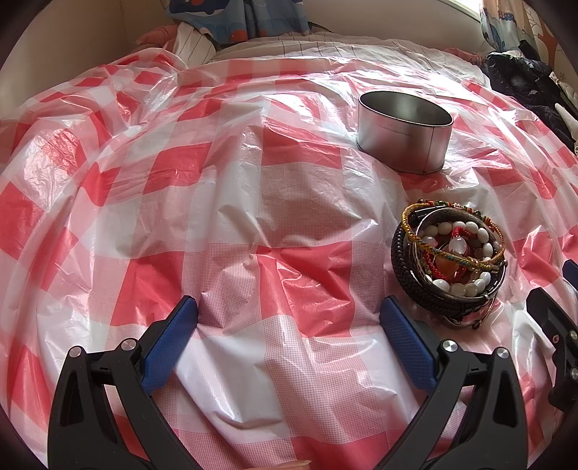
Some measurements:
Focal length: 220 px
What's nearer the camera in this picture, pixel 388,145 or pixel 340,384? Pixel 340,384.
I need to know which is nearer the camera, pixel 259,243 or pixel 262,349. Pixel 262,349.
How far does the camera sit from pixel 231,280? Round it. 4 inches.
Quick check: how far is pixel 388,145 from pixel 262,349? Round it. 7 inches.
